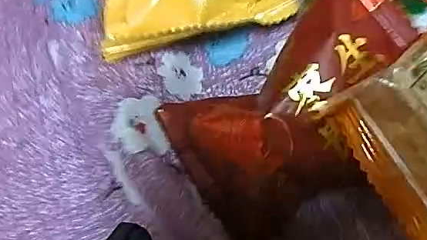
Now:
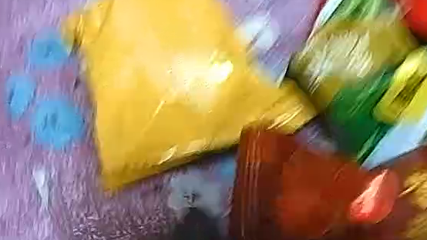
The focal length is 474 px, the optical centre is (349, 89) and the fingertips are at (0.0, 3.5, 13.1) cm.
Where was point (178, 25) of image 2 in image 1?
out of view
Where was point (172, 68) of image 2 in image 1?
out of view
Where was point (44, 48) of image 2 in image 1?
out of view
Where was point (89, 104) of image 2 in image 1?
out of view
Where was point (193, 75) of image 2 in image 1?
out of view
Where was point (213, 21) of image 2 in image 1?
out of view
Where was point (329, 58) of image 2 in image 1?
out of view
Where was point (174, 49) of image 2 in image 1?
out of view
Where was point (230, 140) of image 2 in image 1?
[220, 24]
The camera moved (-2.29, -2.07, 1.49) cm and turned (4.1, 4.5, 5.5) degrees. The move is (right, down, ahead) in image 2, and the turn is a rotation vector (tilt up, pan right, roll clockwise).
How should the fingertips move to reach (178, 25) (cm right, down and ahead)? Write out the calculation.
Match in image 1: out of view, so can't triangulate
Estimated depth ≈ 14.4 cm
Right of the camera ≈ -5.5 cm
Down from the camera ≈ -2.1 cm
Offset = (right, down, depth) - fingertips = (-5.5, -2.1, 14.4) - (0.0, 3.5, 13.1) = (-5.5, -5.6, 1.3) cm
Between the fingers? no
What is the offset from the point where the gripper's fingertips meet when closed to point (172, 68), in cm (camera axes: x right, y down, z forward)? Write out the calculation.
Match in image 1: out of view, so can't triangulate
Estimated depth ≈ 13.6 cm
Right of the camera ≈ -5.3 cm
Down from the camera ≈ -0.7 cm
Offset = (right, down, depth) - fingertips = (-5.3, -0.7, 13.6) - (0.0, 3.5, 13.1) = (-5.3, -4.2, 0.5) cm
Between the fingers? no
